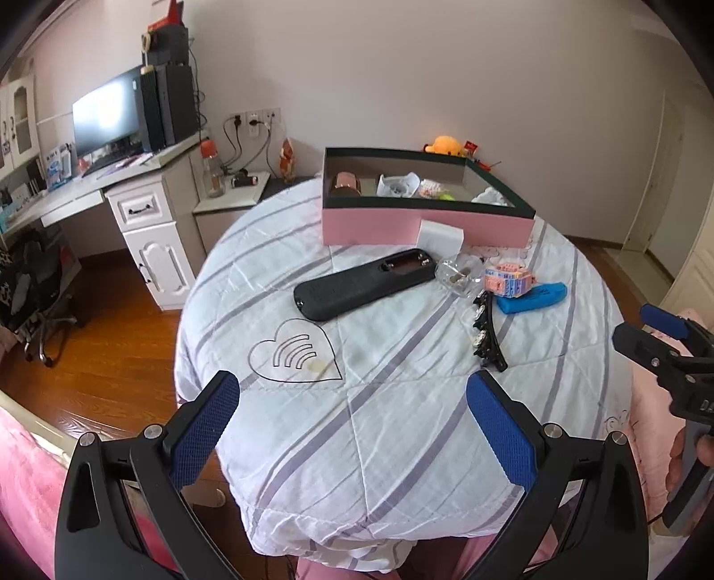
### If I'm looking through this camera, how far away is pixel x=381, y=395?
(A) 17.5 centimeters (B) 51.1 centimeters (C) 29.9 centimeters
(A)

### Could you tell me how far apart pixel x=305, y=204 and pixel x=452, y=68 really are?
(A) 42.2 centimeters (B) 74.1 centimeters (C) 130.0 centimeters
(C)

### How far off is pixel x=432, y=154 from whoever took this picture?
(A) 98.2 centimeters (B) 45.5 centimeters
(B)

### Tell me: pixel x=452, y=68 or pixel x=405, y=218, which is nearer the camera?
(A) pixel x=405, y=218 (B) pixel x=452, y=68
(A)

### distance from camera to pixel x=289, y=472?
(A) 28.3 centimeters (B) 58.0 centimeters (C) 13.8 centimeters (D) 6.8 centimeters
(C)

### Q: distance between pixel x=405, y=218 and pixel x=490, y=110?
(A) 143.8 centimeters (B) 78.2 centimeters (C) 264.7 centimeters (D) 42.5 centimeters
(A)

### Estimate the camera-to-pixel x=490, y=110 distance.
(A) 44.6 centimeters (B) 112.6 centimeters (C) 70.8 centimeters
(B)

